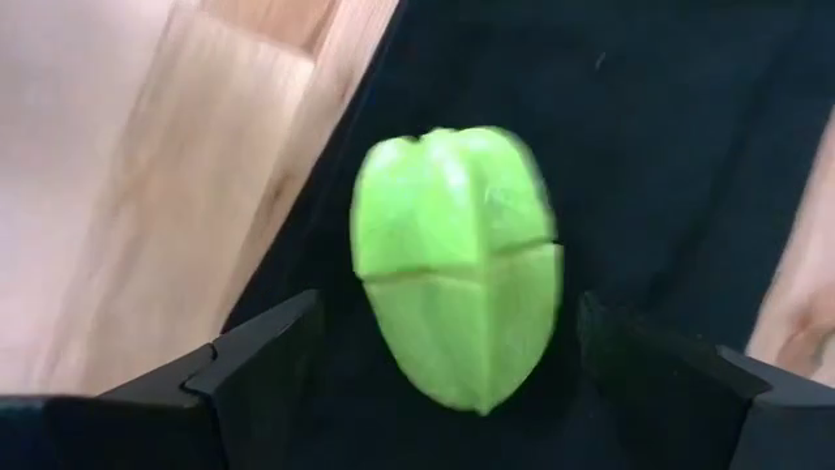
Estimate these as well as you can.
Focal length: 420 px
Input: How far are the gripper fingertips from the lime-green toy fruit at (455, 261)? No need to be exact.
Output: 2 cm
